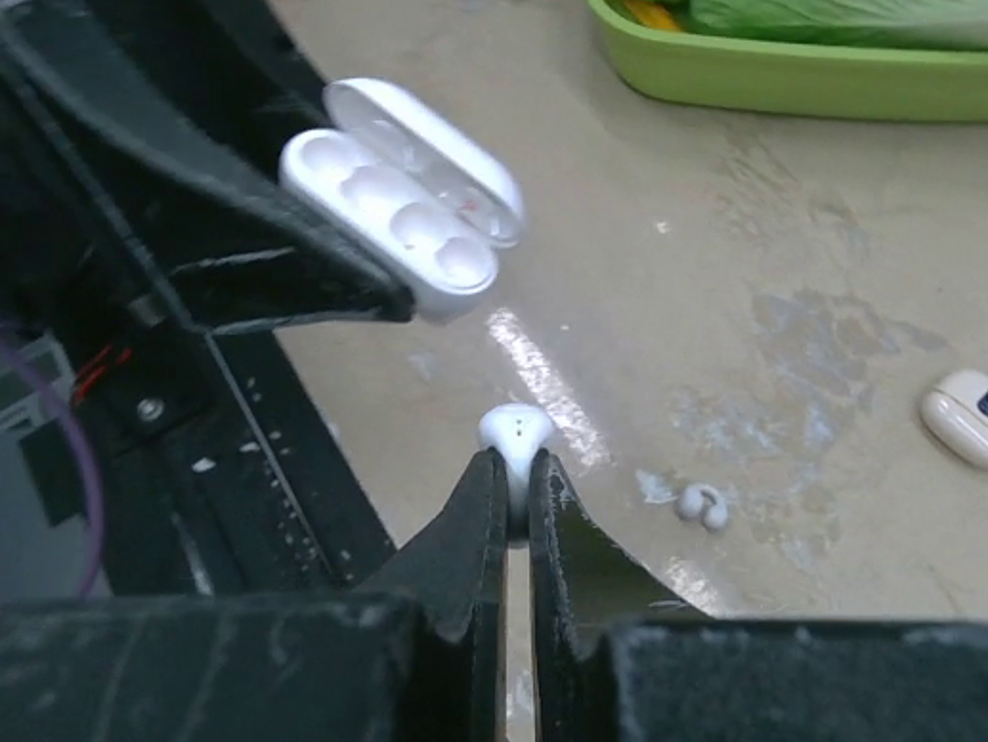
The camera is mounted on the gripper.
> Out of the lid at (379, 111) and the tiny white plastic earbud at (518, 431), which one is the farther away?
lid
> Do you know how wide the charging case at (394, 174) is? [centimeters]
4
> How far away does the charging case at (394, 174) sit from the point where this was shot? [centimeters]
21
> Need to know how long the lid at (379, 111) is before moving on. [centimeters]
6
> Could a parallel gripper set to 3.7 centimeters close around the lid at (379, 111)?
yes
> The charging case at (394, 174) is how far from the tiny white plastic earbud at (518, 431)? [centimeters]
10
